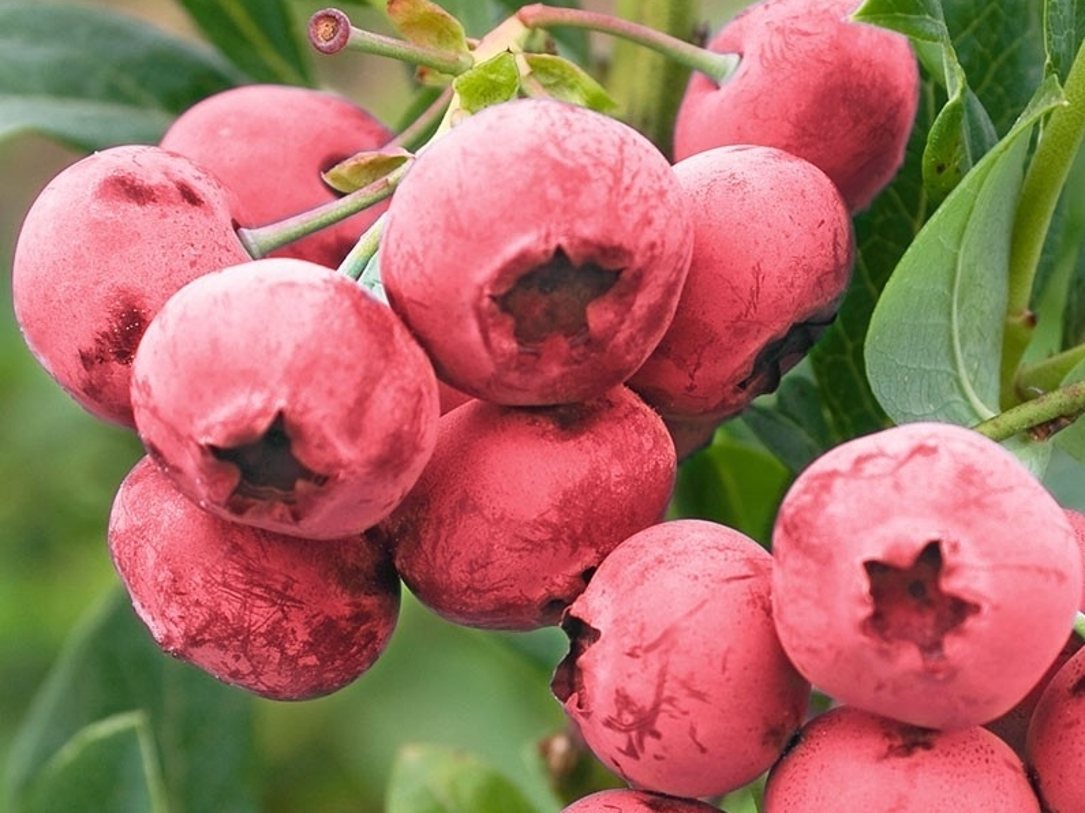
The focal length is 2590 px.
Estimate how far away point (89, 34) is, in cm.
18.2
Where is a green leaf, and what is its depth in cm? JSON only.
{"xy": [954, 293], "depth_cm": 13.6}
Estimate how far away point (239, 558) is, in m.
0.123
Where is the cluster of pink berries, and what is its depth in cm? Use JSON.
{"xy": [878, 785], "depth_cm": 11.7}
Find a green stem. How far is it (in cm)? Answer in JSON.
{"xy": [1080, 104], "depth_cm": 14.0}
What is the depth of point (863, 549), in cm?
11.2
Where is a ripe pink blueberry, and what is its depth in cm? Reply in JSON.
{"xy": [537, 253], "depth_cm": 11.8}
